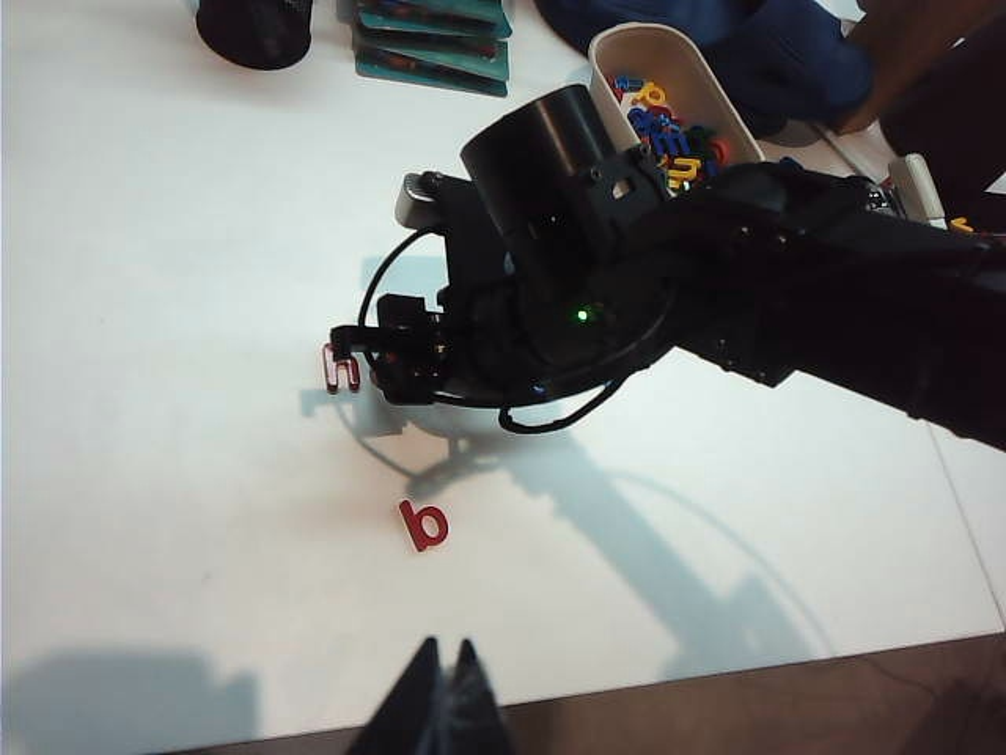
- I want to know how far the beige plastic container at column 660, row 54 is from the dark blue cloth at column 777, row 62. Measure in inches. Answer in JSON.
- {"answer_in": 4.1}
